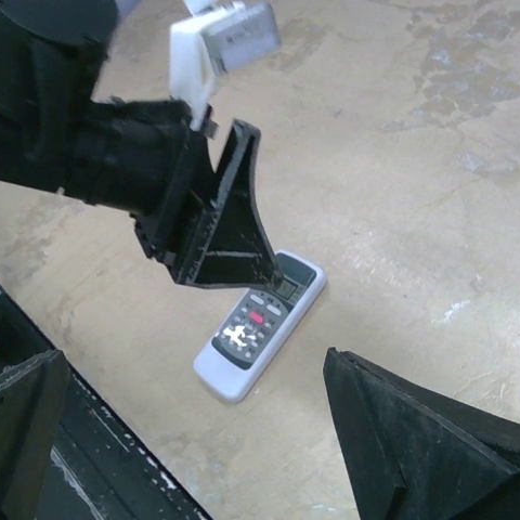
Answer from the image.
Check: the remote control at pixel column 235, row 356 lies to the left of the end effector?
no
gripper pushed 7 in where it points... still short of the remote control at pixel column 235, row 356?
no
